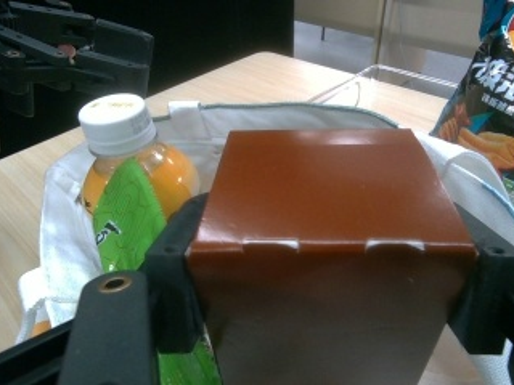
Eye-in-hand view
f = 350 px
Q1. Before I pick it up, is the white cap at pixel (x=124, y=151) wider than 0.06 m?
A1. no

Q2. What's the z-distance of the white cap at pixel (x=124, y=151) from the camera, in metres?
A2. about 0.157 m

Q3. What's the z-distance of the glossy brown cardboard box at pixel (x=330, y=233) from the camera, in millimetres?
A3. about 71 mm

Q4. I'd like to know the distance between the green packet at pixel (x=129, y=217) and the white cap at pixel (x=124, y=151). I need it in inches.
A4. about 1.3 in

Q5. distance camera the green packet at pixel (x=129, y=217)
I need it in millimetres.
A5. about 142 mm

